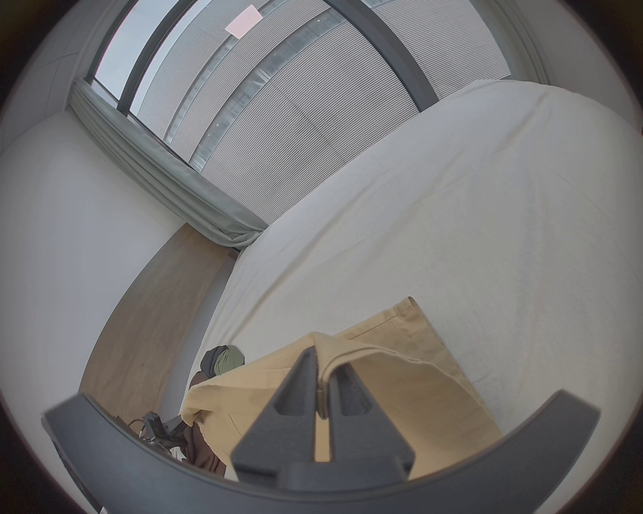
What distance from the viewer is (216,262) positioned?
1.091m

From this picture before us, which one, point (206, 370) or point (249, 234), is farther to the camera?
point (249, 234)

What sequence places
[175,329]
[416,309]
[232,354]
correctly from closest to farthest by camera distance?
1. [416,309]
2. [232,354]
3. [175,329]

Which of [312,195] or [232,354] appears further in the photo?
[312,195]

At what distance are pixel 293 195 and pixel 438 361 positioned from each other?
1.166m

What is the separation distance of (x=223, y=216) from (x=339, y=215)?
2.957 feet

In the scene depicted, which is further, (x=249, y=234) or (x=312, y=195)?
(x=249, y=234)

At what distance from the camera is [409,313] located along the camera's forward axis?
202 mm

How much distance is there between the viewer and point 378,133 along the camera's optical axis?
87.5cm

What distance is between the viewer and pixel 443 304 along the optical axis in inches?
7.19

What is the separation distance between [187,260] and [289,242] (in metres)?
0.771

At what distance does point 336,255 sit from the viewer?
406mm

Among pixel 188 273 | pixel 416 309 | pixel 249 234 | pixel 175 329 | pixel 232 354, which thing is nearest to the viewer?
pixel 416 309

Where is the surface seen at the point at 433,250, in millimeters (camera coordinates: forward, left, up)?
(236, -173, 11)

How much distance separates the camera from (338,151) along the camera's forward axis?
95.5 centimetres

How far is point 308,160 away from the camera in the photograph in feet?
3.259

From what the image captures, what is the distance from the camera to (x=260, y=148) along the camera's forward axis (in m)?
0.932

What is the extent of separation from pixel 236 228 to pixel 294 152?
649mm

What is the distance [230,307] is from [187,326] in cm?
35.9

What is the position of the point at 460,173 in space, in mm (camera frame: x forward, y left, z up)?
(271, -284, 170)

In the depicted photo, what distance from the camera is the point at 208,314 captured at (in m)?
0.882

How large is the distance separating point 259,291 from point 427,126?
87.5 cm

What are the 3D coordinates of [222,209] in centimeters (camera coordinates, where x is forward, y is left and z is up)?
(102.1, 64.6, 31.6)
